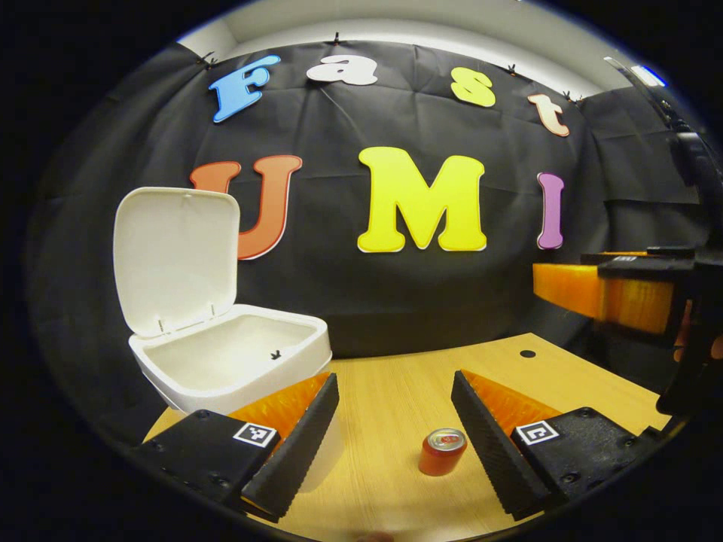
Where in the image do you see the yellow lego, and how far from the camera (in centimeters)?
No yellow lego in view, so I can't say.

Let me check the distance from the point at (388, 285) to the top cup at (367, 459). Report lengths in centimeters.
No top cup in view, so I can't say.

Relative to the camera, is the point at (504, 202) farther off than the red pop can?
yes

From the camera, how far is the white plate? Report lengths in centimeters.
I can't tell, because I don't see any white plate.

